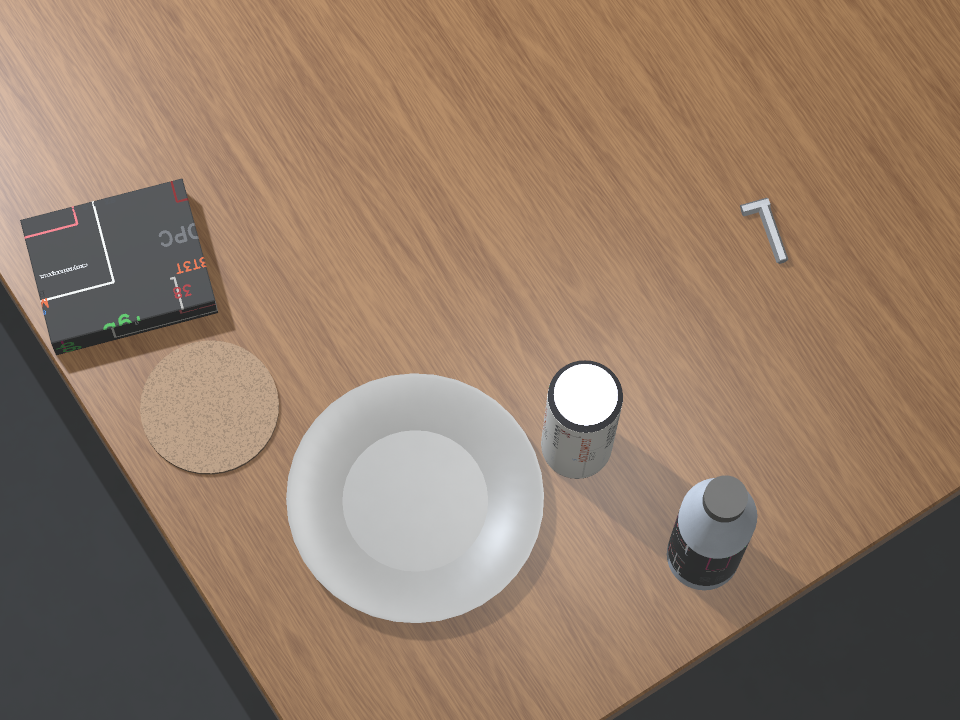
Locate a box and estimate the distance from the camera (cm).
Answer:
[118, 266], 212.3 cm

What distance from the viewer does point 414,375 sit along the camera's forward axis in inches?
83.38

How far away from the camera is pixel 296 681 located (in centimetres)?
206.3

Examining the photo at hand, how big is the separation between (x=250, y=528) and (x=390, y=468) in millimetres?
112

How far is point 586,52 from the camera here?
7.266 ft

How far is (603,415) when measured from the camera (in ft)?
6.520

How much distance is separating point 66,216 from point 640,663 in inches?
21.39

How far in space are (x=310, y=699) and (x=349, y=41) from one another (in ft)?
1.701

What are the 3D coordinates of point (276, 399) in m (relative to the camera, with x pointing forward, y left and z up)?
(2.122, 0.152, -0.030)

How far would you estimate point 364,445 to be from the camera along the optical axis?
6.928 feet

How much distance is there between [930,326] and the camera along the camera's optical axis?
215.2 cm

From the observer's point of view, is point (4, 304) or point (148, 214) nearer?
point (148, 214)

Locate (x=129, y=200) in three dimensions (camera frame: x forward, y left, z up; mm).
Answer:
(2139, 264, 120)

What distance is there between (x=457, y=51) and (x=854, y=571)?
1060 mm

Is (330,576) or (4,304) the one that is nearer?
(330,576)

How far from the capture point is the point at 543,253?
2164 millimetres

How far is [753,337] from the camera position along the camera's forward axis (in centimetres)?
214.7

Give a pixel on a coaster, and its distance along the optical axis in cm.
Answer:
[209,407], 211.9 cm

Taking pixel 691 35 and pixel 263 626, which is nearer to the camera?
pixel 263 626
